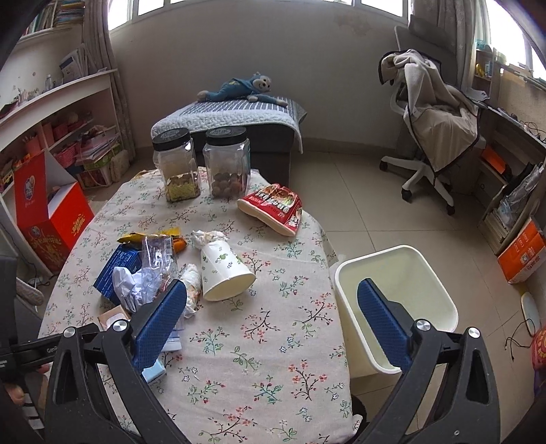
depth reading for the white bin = 410 millimeters
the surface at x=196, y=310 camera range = 292 millimeters
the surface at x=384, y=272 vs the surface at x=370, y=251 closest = the surface at x=384, y=272
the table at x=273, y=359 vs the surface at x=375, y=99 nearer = the table at x=273, y=359
